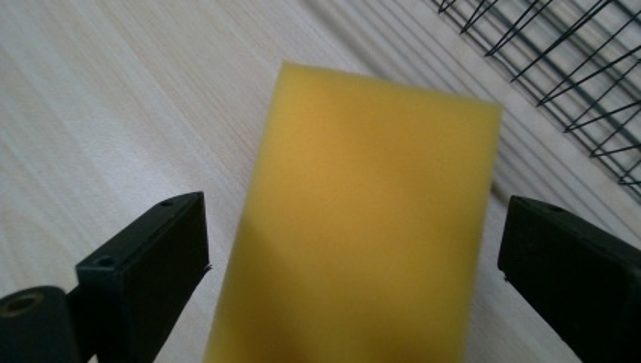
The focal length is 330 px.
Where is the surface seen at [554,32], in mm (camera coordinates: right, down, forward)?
(92, -59, 128)

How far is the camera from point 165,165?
13.0 cm

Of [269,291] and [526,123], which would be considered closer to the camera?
[269,291]

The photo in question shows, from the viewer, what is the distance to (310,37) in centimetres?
13.4

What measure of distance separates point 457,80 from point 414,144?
0.155 ft

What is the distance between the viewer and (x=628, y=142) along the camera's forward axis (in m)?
0.122

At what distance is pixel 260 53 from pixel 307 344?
0.109 metres

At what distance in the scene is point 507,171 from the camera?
0.123 metres

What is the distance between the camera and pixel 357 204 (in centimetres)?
9.9

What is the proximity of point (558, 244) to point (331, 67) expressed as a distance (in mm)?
97

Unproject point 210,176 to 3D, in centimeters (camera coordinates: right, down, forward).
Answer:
(-4.2, -0.2, 12.9)

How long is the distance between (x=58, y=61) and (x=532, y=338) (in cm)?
21.6

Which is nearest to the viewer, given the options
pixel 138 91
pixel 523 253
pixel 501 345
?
pixel 523 253

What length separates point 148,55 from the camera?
137 millimetres

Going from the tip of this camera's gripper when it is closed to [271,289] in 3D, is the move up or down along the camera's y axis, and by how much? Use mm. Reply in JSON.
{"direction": "down", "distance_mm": 24}

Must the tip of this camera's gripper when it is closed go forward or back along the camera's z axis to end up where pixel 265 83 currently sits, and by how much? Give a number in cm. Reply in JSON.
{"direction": "forward", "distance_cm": 2.0}

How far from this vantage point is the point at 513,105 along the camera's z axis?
126 mm

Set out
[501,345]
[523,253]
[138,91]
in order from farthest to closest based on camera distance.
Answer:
[138,91] → [501,345] → [523,253]

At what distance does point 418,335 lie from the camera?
0.094 m

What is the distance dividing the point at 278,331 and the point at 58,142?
0.119 m

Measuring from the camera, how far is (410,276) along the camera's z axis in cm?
9.6

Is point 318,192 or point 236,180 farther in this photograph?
point 236,180

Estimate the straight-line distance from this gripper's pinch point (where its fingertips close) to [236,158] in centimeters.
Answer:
4.8

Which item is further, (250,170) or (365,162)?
(250,170)

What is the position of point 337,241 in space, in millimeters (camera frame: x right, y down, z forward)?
(6, 18, 98)

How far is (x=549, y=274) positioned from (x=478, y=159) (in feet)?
0.124

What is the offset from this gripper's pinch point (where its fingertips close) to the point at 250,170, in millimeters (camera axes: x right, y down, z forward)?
(-36, -13, 16)
